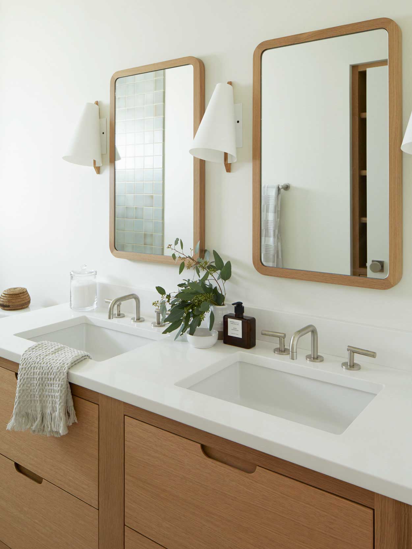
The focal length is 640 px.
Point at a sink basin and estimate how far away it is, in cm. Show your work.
Location: (287, 391)
Edge pixels: (178, 382), (367, 404)
Size in pixels = √((367 - 178)² + (404 - 382)²) = 190 px
Real size ≈ 53.7 cm
Distance = focal length × real size / size in pixels = 640 × 53.7 / 190 = 180.9 cm
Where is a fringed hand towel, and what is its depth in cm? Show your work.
Location: (45, 390)
Edge pixels: (37, 433), (54, 343)
Size in pixels = √((54 - 37)² + (433 - 343)²) = 92 px
Real size ≈ 25.6 cm
Distance = focal length × real size / size in pixels = 640 × 25.6 / 92 = 178.1 cm
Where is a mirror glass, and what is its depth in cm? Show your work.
Location: (327, 156)
Edge pixels: (322, 270), (331, 38)
Size in pixels = √((331 - 322)² + (270 - 38)²) = 232 px
Real size ≈ 66.9 cm
Distance = focal length × real size / size in pixels = 640 × 66.9 / 232 = 184.6 cm
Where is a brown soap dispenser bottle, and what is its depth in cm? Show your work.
Location: (239, 328)
Edge pixels: (233, 303), (244, 348)
Size in pixels = √((244 - 233)² + (348 - 303)²) = 46 px
Real size ≈ 14.0 cm
Distance = focal length × real size / size in pixels = 640 × 14.0 / 46 = 194.8 cm
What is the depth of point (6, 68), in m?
2.835
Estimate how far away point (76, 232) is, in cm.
258.3
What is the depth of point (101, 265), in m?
2.499
